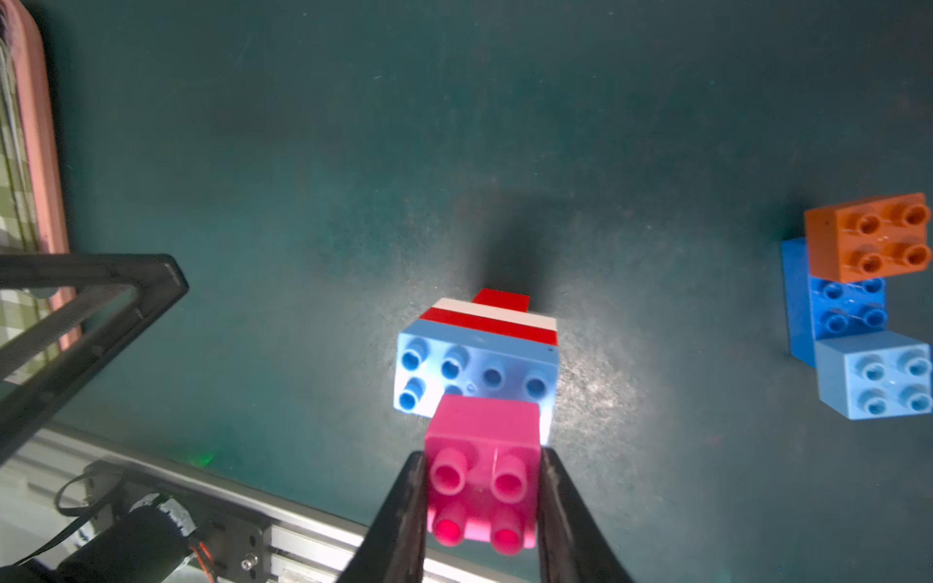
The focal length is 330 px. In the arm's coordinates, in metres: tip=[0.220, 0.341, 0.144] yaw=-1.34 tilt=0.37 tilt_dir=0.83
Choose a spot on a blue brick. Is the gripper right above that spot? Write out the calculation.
Blue brick: at (843, 308)
Spot straight below the gripper: (471, 474)
Gap right in the picture ≈ 0.167 m
Gap up in the picture ≈ 0.030 m
Picture right, in the arm's axes = (cos(yaw), sin(yaw)) = (cos(-1.34), sin(-1.34)) = (0.229, -0.973)
Picture up, in the arm's axes = (-sin(yaw), cos(yaw)) = (0.973, 0.229)
Move = gap right * picture right + gap up * picture up = 0.167 * (0.229, -0.973) + 0.030 * (0.973, 0.229) = (0.067, -0.156) m
Goal = tip + move = (0.220, 0.341) + (0.067, -0.156) = (0.287, 0.185) m
Distance to move = sqrt(0.067^2 + (-0.156)^2) = 0.170 m
Lined up (within 0.02 m)? 0.170 >= 0.02, so no
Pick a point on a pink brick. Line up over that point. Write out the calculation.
Pink brick: at (482, 434)
Spot straight below the gripper: (471, 474)
Gap right in the picture ≈ 0.004 m
Gap up in the picture ≈ 0.018 m
Picture right, in the arm's axes = (cos(yaw), sin(yaw)) = (cos(-1.34), sin(-1.34)) = (0.229, -0.973)
Picture up, in the arm's axes = (-sin(yaw), cos(yaw)) = (0.973, 0.229)
Move = gap right * picture right + gap up * picture up = 0.004 * (0.229, -0.973) + 0.018 * (0.973, 0.229) = (0.018, 0.000) m
Goal = tip + move = (0.220, 0.341) + (0.018, 0.000) = (0.238, 0.341) m
Distance to move = sqrt(0.018^2 + 0.000^2) = 0.018 m
Already lined up (within 0.02 m)? 0.018 < 0.02, so yes
